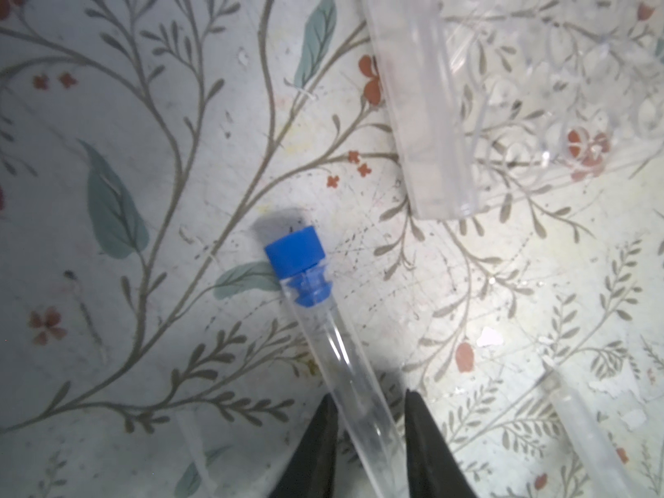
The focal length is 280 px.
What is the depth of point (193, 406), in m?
0.092
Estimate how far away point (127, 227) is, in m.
0.085
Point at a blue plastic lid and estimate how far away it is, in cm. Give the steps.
Location: (294, 253)
Opposite edges: (271, 264), (319, 242)
Apparent span = √((319 - 271)² + (264 - 242)²) = 53 px
Real span ≈ 1.6 cm
Depth = focal length × real span / apparent span = 280 × 1.6 / 53 = 8.5 cm
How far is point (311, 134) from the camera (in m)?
0.089
